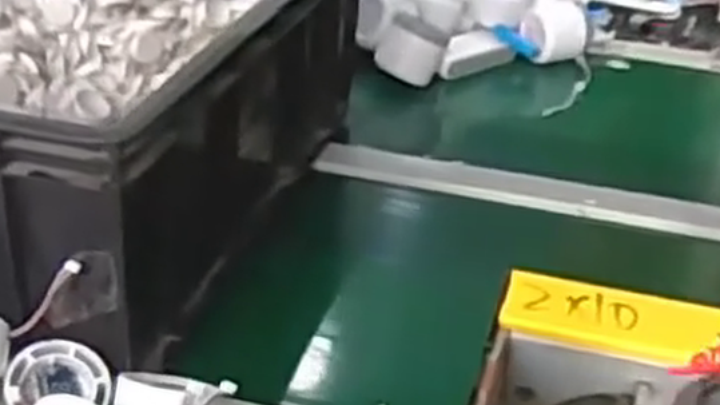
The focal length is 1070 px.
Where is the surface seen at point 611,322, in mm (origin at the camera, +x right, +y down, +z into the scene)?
(101, 49, 432)

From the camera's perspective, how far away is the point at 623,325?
1.415 feet

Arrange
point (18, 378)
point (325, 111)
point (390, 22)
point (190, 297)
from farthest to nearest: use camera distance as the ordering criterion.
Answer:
point (390, 22) → point (325, 111) → point (190, 297) → point (18, 378)

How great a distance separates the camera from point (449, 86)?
1.072 metres

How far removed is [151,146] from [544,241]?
69.7 centimetres

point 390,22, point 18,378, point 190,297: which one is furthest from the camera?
point 390,22

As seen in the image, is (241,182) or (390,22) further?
(390,22)

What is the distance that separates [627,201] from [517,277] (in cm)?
41.7

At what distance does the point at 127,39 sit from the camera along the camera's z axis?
858 millimetres

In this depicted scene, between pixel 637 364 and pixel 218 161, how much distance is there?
0.324 metres

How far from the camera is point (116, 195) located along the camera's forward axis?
0.514 metres

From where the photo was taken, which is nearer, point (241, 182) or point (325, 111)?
point (241, 182)

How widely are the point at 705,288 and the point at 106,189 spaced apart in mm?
817

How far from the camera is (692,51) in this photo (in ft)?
3.690

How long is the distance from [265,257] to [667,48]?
54.5 centimetres

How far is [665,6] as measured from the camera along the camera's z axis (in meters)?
1.212

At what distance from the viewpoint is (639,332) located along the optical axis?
0.429 meters

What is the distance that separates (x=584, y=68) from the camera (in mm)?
1072

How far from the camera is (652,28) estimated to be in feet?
3.895

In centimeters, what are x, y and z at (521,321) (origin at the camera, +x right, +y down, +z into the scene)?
(6.5, 4.8, 42.9)

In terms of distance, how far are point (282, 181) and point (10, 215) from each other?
1.003ft

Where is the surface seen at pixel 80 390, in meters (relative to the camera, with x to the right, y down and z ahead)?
(-0.150, 0.102, 0.567)

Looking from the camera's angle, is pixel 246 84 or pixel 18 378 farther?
pixel 246 84
